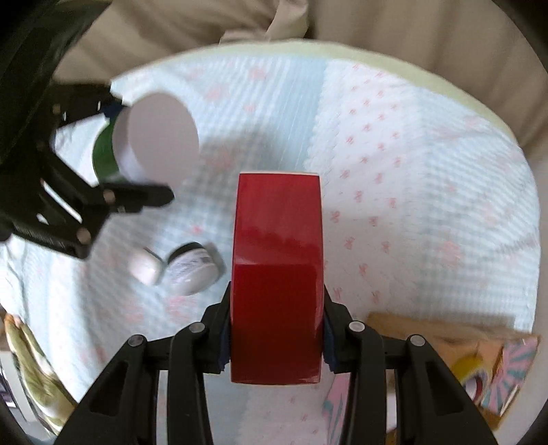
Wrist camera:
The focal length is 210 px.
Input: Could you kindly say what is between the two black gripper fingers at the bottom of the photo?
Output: A glossy red box
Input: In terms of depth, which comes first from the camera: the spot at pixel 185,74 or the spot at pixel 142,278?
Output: the spot at pixel 142,278
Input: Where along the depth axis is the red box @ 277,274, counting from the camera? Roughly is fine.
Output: 9 cm
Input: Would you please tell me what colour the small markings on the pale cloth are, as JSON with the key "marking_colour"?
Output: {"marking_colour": "pink"}
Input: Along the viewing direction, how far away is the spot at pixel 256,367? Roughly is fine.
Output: 8 cm
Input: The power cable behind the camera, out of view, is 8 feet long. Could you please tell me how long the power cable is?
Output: 8 feet
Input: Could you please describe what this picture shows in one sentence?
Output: A black robotic gripper holds a glossy red box above a pale cloth with small pink markings, with a few white objects to the left and an open box at the lower right.
